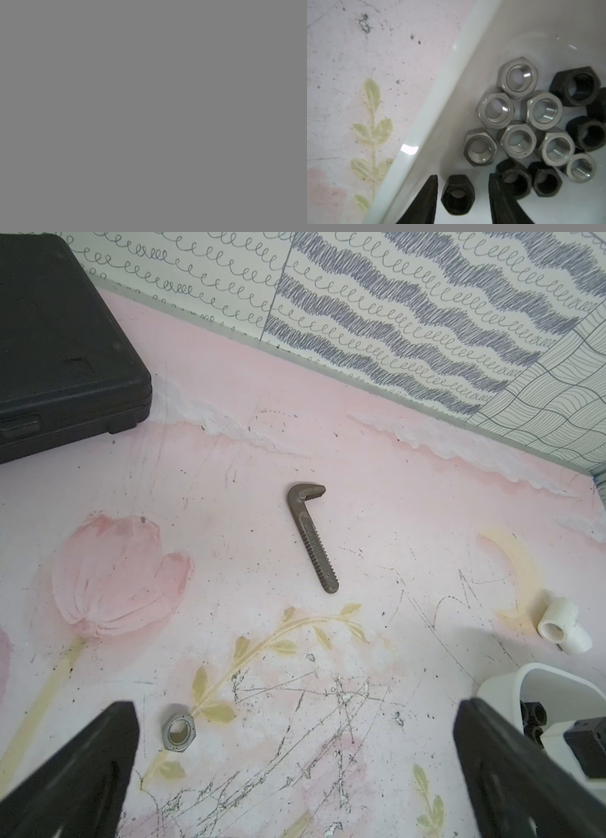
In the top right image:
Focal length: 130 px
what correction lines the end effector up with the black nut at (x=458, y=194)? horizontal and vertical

Left: 0.3 cm; down: 1.7 cm

